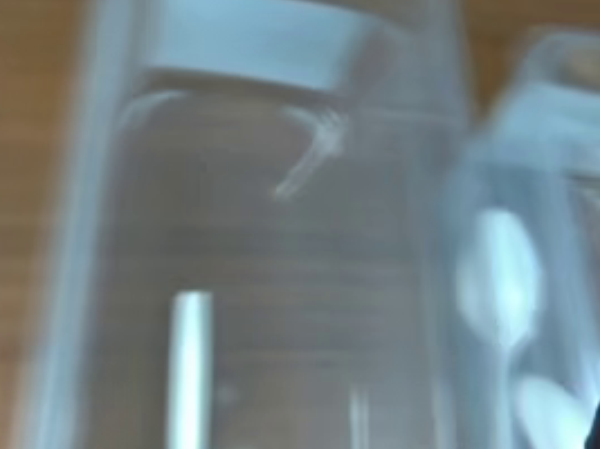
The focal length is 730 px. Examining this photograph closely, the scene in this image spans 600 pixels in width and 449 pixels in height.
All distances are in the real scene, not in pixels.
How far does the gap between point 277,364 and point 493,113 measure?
0.186m

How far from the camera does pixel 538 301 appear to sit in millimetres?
348

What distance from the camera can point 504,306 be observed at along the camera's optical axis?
345 mm

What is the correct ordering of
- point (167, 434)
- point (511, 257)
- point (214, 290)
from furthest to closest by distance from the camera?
point (511, 257), point (214, 290), point (167, 434)

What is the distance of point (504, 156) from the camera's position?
0.366 m

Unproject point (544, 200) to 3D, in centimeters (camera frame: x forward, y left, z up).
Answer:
(37.0, -12.0, 1.2)

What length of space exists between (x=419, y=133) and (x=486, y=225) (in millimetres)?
56

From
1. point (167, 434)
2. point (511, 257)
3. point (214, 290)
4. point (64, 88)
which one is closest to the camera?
point (167, 434)

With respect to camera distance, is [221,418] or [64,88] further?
[64,88]

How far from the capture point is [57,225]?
30.6 centimetres

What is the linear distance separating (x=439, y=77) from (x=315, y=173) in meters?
0.077

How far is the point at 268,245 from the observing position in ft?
1.078

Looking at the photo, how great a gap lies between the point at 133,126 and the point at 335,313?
12.6cm

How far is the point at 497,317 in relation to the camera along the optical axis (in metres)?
0.342

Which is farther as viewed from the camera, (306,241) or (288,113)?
(288,113)

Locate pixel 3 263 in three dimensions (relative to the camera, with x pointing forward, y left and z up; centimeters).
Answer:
(29.3, 12.2, -1.6)

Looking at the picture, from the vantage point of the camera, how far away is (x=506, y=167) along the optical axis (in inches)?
14.59

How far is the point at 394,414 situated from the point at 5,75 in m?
0.231

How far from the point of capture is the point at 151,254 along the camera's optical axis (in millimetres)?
312

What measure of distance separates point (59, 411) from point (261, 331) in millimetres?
87

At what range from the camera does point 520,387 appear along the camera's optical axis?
0.329m

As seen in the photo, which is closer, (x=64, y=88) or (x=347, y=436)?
(x=347, y=436)

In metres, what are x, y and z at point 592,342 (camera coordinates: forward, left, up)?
(0.345, -0.131, -0.053)
